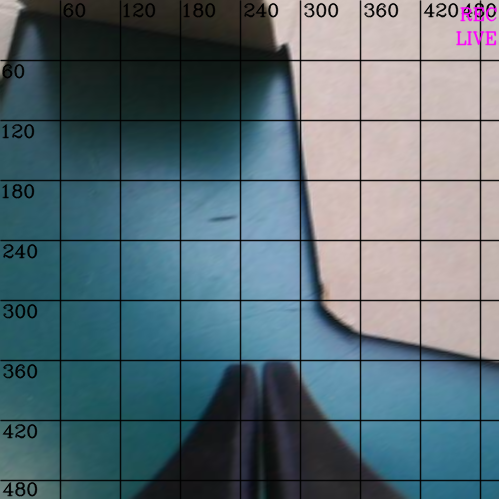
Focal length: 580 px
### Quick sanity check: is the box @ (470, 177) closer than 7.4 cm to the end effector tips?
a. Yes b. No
b

